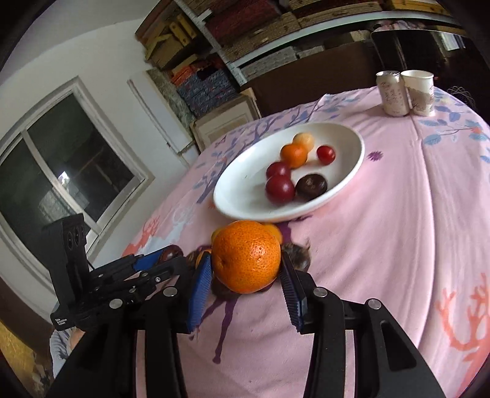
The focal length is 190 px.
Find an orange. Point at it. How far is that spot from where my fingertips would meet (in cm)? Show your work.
Where the fingertips would meet: pixel (247, 260), depth ≈ 12.9 cm
Orange: pixel (245, 253), depth ≈ 10.0 cm
Ahead = object depth - fingertip depth = 10.0 - 12.9 = -2.9 cm
Right of the fingertips ≈ -0.1 cm
Down from the fingertips ≈ -1.2 cm
Distance = √(ahead² + right² + down²) = √((-2.9)² + (-0.1)² + (-1.2)²) = 3.1 cm
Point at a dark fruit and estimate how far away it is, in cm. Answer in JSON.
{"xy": [312, 185], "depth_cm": 21.6}
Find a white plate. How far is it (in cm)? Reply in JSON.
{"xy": [239, 197], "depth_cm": 31.9}
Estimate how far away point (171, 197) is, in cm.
52.7
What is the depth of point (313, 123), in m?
0.329
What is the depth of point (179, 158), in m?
1.478
